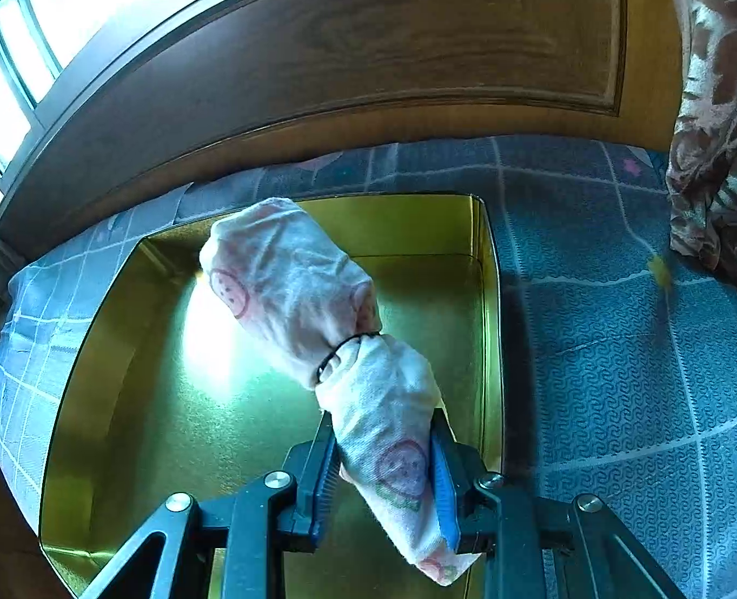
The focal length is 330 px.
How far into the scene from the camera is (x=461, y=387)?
0.535ft

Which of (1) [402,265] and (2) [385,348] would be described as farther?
(1) [402,265]

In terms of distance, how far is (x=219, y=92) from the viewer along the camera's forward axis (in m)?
0.269

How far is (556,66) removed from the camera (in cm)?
19.5

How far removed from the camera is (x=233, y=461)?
16.5cm

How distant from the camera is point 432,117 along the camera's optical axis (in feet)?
0.883

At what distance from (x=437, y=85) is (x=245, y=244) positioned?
238 millimetres

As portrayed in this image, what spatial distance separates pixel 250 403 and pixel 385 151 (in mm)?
231

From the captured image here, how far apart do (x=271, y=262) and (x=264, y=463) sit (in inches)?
4.56

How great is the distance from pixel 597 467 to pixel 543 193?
19.1cm

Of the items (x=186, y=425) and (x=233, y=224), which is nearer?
(x=233, y=224)

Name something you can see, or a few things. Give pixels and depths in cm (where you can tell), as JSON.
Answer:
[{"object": "gold tray", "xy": [212, 340], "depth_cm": 21.9}, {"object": "window", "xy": [16, 76]}]

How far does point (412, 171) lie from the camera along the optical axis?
25.5 centimetres

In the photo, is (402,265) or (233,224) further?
(402,265)

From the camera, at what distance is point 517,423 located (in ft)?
0.466

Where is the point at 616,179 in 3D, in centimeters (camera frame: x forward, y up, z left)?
(21.0, 10.6, -20.6)

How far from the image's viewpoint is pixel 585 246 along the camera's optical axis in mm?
186

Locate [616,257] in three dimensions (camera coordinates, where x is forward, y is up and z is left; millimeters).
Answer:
(176, 31, -164)
